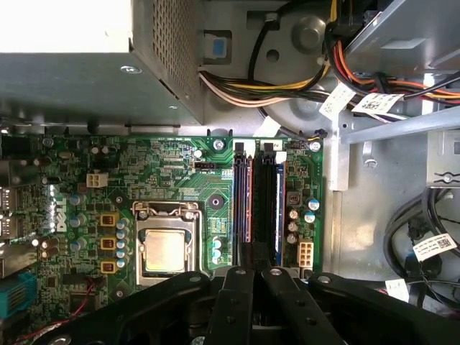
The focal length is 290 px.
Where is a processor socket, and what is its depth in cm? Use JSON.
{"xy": [168, 226], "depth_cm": 21.5}
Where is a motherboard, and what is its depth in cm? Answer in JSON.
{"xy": [108, 215], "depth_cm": 21.3}
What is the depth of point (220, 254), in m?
0.211
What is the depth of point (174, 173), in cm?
21.8
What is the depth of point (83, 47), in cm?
7.3
